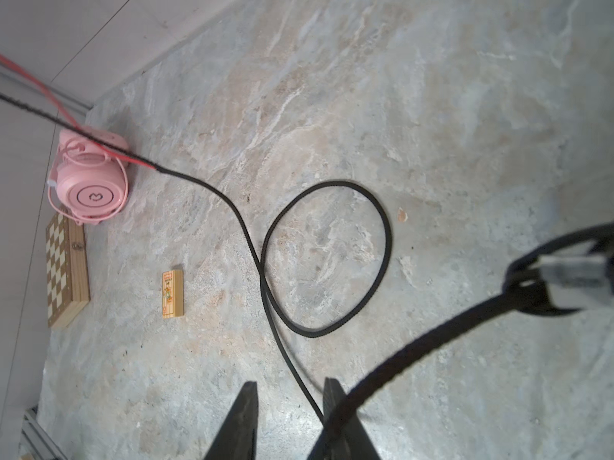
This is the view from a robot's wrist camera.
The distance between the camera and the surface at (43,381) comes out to 58.2 cm.
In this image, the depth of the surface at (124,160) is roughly 46.0 cm.
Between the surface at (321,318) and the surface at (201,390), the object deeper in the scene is the surface at (201,390).
